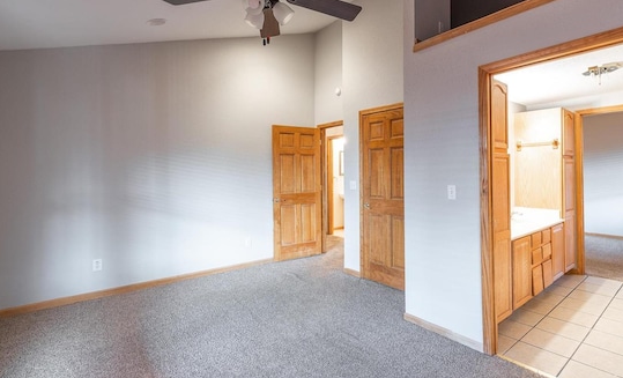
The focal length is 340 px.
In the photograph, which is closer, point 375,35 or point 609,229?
point 375,35

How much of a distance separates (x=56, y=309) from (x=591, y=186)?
8463 millimetres

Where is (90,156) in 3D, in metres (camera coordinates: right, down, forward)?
(-2.25, -0.33, 3.60)

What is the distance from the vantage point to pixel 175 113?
4046mm

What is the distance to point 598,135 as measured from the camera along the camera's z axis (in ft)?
20.2

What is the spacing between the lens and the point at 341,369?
84.6 inches

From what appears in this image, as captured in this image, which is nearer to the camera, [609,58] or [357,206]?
[609,58]

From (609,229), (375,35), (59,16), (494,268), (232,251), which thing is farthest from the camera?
(609,229)

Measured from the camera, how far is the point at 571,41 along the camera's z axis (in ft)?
5.89

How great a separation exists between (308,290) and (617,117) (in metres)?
6.62

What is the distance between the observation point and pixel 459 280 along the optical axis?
2410mm

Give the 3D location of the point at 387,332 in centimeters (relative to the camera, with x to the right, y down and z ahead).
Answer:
(61, 113, 263)

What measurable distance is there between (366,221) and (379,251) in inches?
15.2

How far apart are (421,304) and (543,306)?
4.38 ft

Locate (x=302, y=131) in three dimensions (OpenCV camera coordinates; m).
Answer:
(-0.13, -0.85, 4.98)

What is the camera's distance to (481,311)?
228 cm

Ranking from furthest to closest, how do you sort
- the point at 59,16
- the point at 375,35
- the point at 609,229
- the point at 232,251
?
the point at 609,229, the point at 232,251, the point at 375,35, the point at 59,16

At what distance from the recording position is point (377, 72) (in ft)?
12.4

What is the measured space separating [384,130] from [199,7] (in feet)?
7.09

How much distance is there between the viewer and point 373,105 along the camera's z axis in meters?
3.83

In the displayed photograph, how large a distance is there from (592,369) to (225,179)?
394 cm

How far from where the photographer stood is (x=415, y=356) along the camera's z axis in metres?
2.26

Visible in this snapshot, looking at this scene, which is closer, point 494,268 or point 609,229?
point 494,268
